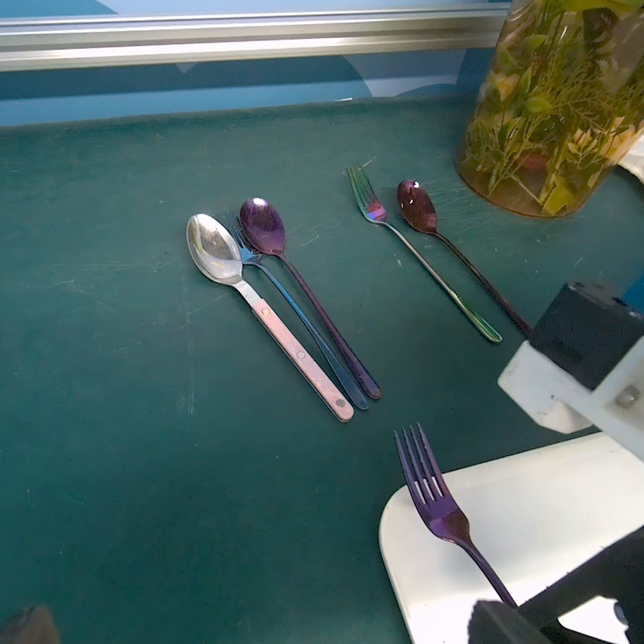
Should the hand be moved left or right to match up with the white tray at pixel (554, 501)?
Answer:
right
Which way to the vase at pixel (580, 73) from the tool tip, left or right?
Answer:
right
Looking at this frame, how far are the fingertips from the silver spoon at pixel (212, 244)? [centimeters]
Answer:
approximately 29.8 centimeters
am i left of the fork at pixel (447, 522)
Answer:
yes
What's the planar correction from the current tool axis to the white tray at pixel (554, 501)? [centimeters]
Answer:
19.2 centimeters to the right / 11.7 centimeters down
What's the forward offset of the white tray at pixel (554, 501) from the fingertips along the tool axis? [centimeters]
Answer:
approximately 15.0 centimeters
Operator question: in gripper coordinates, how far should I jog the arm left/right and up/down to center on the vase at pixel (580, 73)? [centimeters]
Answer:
25.1 centimeters to the right / 12.4 centimeters up
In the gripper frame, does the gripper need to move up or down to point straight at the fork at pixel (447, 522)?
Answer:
down
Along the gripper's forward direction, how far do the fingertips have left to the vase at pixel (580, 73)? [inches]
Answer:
approximately 13.3 inches
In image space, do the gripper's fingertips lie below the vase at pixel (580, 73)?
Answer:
yes
